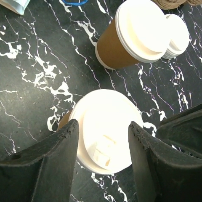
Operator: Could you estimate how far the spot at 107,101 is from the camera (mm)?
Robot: 188 mm
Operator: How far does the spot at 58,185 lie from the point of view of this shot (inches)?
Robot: 3.4 in
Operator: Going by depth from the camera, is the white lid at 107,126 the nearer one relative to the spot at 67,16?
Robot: yes
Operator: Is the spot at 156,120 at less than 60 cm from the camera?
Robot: yes
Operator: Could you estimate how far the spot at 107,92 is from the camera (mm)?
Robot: 196 mm
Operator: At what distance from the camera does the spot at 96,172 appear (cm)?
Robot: 18.0 cm
